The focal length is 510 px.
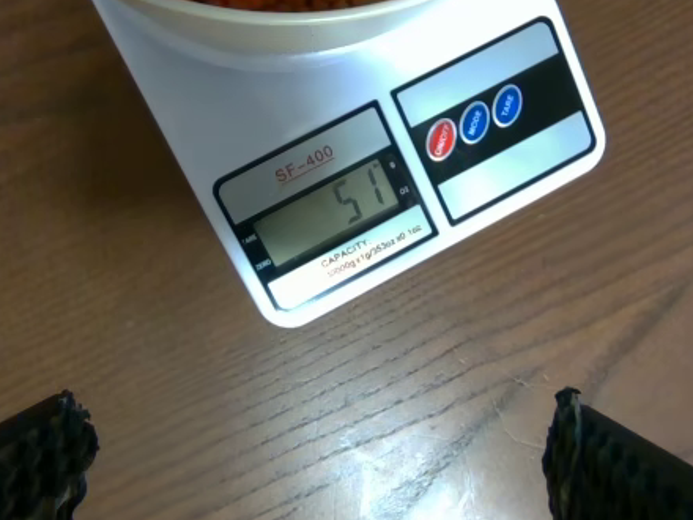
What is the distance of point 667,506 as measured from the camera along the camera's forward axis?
0.237 ft

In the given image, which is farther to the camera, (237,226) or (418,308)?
(418,308)

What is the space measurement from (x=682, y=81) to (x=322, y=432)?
0.718ft

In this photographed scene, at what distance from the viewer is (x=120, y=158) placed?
0.630 feet

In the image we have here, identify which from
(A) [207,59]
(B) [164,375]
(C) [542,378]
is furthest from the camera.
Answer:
(C) [542,378]

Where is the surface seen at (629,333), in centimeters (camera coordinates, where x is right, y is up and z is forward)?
(12.4, -3.2, 23.0)

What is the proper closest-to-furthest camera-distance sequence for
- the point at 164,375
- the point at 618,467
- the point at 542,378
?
the point at 618,467 → the point at 164,375 → the point at 542,378

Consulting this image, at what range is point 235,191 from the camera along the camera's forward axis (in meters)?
0.179

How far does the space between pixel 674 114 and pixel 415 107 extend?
0.127m

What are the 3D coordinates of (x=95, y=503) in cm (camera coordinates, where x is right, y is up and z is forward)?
(-9.8, -9.5, 19.5)

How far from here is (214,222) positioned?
17.9 cm

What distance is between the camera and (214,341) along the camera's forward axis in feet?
0.657

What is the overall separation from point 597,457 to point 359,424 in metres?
0.132

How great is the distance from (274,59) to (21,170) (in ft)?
0.345

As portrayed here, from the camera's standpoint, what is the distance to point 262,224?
183 mm

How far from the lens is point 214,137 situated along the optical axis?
17.5cm

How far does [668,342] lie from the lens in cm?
23.3

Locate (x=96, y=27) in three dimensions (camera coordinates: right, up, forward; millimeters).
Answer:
(-96, 89, 189)

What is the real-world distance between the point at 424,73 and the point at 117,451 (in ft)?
0.609

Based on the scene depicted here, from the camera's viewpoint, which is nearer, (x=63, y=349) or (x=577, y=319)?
(x=63, y=349)

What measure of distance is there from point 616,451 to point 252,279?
0.130 metres

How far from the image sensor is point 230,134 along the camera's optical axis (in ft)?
0.578

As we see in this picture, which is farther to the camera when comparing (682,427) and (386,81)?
(682,427)
